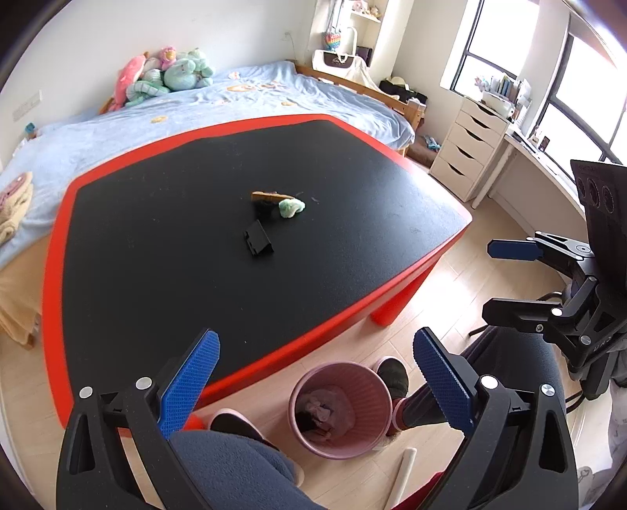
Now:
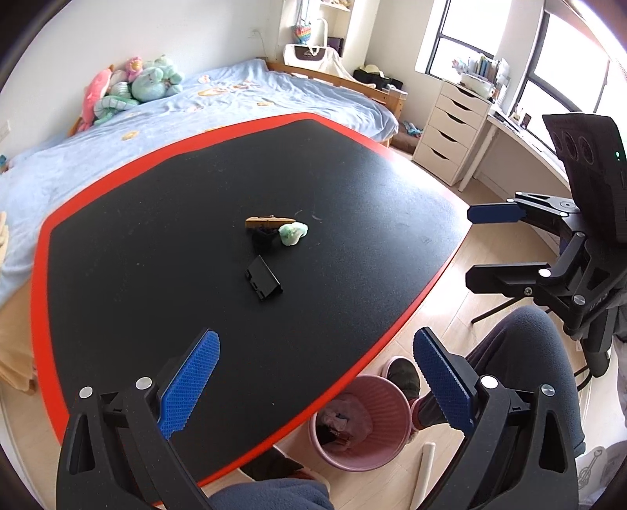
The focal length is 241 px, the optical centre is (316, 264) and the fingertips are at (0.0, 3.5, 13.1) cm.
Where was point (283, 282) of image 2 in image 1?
[275, 244]
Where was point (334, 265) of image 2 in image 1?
[323, 238]
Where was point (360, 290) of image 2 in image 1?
[343, 262]
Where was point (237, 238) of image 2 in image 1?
[242, 207]
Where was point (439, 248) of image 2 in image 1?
[427, 239]
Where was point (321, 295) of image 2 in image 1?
[307, 260]
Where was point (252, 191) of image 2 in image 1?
[263, 173]
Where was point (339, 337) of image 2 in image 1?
[317, 297]
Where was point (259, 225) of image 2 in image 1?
[263, 198]
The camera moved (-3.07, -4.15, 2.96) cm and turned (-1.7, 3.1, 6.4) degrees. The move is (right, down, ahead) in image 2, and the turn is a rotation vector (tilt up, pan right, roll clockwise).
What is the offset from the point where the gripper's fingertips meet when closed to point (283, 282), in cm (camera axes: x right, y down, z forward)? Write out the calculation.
Match in image 1: (275, 244)
Lens distortion: small
Without the rotation = (275, 244) rotated by (1.7, -3.1, -6.4) degrees = (259, 242)
Disparity in y = 242 - 282 = -40 px
Pixels from centre = 242 - 264 = -22 px
Depth = (focal length * move down - pixels from centre * move ahead) / disparity = (241 * (-4.15) - (-22) * 2.96) / (-40) = (-1000.15 - (-65.12)) / (-40) = -935.03 / (-40) = 23.4 cm
Right of the camera = (x - centre x) * depth / focal length = (283 - 316) * 23.4 / 241 = -3.2 cm
Down from the camera = (y - centre y) * depth / focal length = (282 - 264) * 23.4 / 241 = 1.7 cm
Offset = (right, down, depth) - fingertips = (-3.2, 1.7, 23.4) - (0.0, 3.5, 13.1) = (-3.2, -1.8, 10.3) cm
Between the fingers? no
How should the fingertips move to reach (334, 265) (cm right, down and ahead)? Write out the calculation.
Match in image 1: (323, 238)
Lens distortion: small
Without the rotation = (323, 238) rotated by (1.7, -3.1, -6.4) degrees = (307, 231)
Disparity in y = 231 - 265 = -34 px
Pixels from centre = 231 - 264 = -33 px
Depth = (focal length * move down - pixels from centre * move ahead) / disparity = (241 * (-4.15) - (-33) * 2.96) / (-34) = (-1000.15 - (-97.68)) / (-34) = -902.47 / (-34) = 26.5 cm
Right of the camera = (x - centre x) * depth / focal length = (334 - 316) * 26.5 / 241 = 2.0 cm
Down from the camera = (y - centre y) * depth / focal length = (265 - 264) * 26.5 / 241 = 0.1 cm
Offset = (right, down, depth) - fingertips = (2.0, 0.1, 26.5) - (0.0, 3.5, 13.1) = (2.0, -3.4, 13.4) cm
Between the fingers? no
